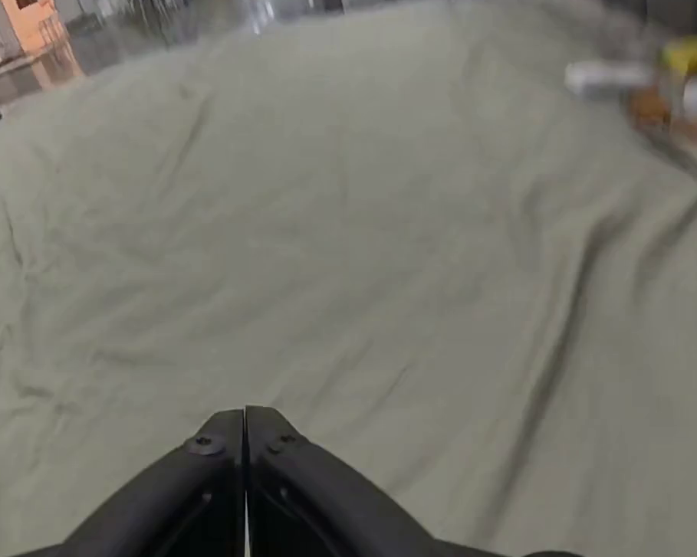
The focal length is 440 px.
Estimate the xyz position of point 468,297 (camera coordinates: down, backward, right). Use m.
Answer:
(0.015, -0.311, 0.086)

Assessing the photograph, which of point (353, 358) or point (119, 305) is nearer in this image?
point (353, 358)

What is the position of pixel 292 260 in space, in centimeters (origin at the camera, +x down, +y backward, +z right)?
(-1.5, -35.6, -4.6)

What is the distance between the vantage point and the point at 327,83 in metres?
0.610

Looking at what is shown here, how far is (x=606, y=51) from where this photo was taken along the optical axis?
0.581 metres

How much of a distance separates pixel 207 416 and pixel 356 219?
0.684ft

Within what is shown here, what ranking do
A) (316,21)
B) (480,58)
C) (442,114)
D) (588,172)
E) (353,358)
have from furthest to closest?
1. (316,21)
2. (480,58)
3. (442,114)
4. (588,172)
5. (353,358)

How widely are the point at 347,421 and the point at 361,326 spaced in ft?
0.234

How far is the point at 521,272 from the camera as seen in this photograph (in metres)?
0.320

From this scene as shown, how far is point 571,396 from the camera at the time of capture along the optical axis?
0.813 feet

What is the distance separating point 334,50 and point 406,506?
0.731 meters

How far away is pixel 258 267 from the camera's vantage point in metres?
0.354

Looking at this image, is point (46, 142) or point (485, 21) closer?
point (46, 142)

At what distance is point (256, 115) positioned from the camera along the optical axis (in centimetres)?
56.2

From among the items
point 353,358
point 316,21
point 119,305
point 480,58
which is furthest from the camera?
point 316,21

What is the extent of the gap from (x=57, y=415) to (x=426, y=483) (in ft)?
0.836

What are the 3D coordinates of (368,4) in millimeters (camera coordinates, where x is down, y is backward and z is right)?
(-2105, -2962, 246)

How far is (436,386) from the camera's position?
26.7 centimetres

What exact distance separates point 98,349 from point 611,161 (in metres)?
0.508

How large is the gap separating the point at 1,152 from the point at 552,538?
3.346 feet

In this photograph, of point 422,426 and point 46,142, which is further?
point 46,142

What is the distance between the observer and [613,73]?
495 mm

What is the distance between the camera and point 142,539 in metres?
0.058
